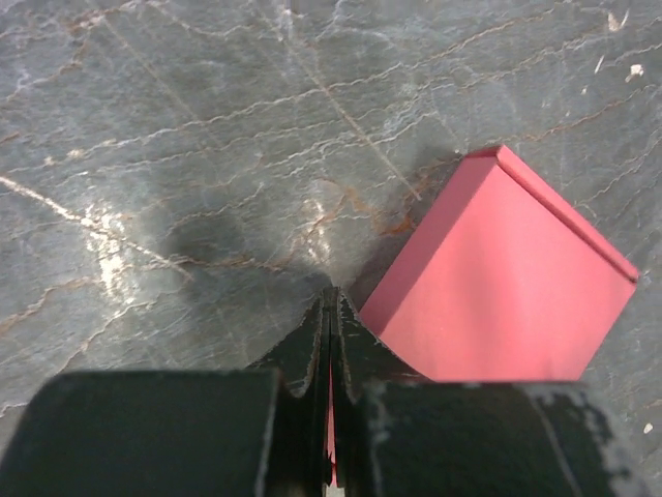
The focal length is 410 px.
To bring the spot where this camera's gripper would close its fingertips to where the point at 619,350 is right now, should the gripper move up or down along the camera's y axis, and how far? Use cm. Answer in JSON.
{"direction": "down", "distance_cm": 3.5}

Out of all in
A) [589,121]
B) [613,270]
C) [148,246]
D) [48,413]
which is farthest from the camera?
[589,121]

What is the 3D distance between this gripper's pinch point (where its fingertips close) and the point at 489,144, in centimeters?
9.0

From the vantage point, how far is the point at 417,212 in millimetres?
159

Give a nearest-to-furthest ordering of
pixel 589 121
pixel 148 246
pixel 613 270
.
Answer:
pixel 148 246, pixel 613 270, pixel 589 121

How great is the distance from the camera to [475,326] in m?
0.139

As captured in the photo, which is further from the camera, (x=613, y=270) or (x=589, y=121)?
(x=589, y=121)

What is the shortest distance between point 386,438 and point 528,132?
0.170 m

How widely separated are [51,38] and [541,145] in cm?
17.8

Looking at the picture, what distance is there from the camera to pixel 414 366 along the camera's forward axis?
0.449ft

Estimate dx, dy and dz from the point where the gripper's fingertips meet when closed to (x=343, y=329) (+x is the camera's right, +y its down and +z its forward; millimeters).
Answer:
(4, 2, -43)

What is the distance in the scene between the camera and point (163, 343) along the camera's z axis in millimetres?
138

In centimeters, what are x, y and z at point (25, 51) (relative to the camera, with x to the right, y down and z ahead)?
(-8.5, -5.4, 11.0)

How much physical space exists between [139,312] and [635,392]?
26.3cm

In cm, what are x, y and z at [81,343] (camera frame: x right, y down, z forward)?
(-8.2, 3.0, 12.9)

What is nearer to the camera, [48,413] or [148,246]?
[48,413]

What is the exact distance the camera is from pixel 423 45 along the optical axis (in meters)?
0.146

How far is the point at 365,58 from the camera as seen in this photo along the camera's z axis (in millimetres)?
140

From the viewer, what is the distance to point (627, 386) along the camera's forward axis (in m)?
0.226

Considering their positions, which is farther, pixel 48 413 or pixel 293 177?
pixel 293 177

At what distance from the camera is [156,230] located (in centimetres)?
13.0

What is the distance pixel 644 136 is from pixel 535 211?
10.5cm

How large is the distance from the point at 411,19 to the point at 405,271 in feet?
0.293

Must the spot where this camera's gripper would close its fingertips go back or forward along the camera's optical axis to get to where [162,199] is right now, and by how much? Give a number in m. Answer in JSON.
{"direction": "back", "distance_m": 0.021}

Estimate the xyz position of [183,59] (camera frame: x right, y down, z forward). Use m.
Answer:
(-0.047, -0.058, 0.122)

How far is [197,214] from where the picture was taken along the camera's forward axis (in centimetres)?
13.3

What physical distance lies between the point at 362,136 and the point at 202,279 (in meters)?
0.075
